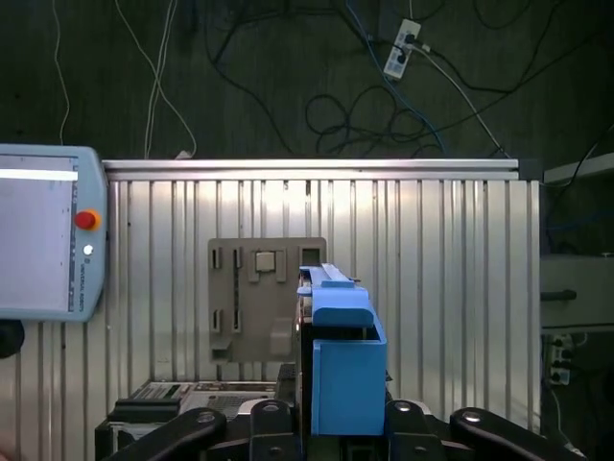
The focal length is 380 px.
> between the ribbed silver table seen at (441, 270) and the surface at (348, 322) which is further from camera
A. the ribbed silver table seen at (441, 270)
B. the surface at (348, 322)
A
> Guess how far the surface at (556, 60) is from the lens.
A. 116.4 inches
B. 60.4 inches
B
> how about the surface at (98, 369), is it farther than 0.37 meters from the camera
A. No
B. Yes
B
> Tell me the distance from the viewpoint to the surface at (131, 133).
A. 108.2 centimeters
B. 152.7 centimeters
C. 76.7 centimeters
B
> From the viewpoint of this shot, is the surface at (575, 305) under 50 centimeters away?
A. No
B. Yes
A
